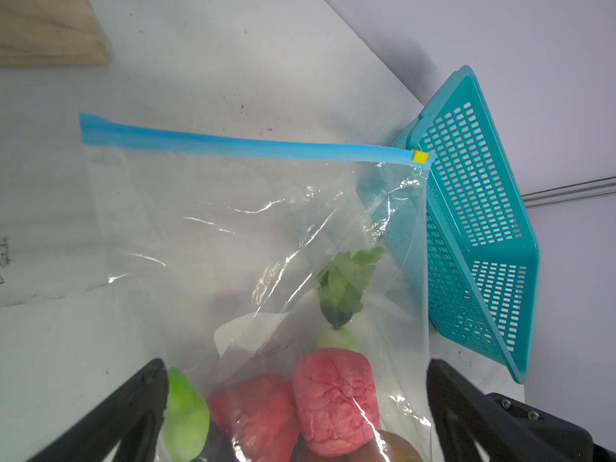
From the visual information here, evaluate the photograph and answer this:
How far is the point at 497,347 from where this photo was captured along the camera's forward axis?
0.324 m

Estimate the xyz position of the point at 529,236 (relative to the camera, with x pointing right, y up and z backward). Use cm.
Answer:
(39.0, -0.8, -47.2)

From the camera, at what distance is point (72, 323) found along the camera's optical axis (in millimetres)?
164

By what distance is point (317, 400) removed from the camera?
189 millimetres

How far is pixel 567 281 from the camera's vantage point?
2.227 feet

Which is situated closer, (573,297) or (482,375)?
(482,375)

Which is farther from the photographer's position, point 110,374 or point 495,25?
point 495,25

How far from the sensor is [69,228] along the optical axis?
0.552ft

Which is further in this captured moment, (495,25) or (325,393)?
(495,25)

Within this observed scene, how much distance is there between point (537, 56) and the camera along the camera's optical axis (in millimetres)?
420

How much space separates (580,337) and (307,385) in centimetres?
78.8

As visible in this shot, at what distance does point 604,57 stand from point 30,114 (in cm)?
70.1

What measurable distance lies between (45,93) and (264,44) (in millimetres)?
207

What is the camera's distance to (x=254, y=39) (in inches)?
11.08

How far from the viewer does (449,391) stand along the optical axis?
84 mm

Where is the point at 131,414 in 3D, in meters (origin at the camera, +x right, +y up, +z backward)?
(-0.051, -0.049, -0.074)

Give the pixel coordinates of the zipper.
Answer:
(257, 145)

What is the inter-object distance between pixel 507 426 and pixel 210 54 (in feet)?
1.017
